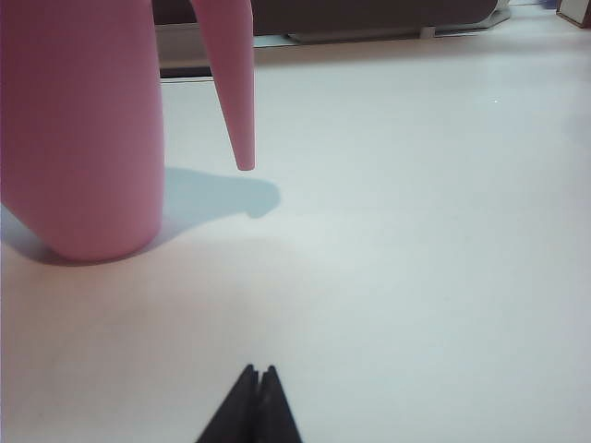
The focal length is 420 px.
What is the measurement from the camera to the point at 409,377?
225 millimetres

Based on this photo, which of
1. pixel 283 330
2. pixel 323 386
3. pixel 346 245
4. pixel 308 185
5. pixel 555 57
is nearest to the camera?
pixel 323 386

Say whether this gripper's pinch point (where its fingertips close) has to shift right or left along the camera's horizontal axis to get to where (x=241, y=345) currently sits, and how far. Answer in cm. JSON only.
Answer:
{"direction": "left", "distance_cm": 2.6}

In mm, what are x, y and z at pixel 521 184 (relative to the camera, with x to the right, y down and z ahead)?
(189, -31, 361)

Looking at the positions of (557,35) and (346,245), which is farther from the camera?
(557,35)

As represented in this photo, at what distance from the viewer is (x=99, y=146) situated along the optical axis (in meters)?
0.250

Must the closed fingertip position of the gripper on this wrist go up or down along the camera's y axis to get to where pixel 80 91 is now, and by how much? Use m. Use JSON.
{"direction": "up", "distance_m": 0.106}

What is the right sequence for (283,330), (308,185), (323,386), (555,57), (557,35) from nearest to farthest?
(323,386) → (283,330) → (308,185) → (555,57) → (557,35)

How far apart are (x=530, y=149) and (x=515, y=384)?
0.265 m

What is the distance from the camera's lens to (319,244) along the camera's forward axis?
0.317m

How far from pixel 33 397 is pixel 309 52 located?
24.83 inches

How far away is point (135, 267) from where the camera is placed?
311mm

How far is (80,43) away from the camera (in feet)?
0.699

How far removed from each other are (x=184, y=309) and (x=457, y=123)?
35.2cm

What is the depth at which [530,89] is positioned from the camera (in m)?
0.523

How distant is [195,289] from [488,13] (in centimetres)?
67.5

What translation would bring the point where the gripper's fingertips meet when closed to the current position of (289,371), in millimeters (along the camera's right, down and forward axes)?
(3, 47, 137)

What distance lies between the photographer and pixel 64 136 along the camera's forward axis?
0.236 metres

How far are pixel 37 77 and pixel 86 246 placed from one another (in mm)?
128

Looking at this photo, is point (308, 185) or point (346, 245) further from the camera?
point (308, 185)

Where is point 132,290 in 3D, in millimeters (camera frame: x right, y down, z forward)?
(-116, 48, 291)

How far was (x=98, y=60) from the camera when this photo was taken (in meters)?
0.223

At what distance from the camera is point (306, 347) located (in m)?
0.244

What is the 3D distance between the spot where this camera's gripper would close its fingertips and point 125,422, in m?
0.160

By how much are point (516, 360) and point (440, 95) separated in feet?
1.251

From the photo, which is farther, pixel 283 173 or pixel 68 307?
pixel 283 173

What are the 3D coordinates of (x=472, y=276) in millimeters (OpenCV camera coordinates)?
(114, 37, 280)
